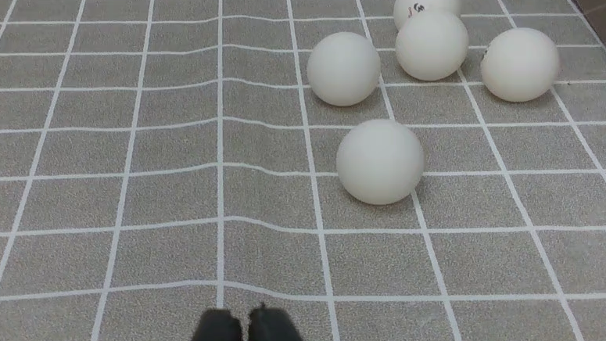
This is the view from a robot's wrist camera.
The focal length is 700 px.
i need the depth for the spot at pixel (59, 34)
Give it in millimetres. 445 mm
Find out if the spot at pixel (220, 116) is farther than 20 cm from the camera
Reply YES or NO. YES
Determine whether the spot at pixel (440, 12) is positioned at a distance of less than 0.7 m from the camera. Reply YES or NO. YES
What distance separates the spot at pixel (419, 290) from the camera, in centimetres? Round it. 31 cm
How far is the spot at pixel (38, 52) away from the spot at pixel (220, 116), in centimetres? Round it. 13 cm
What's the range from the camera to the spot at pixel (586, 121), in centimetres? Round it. 41 cm
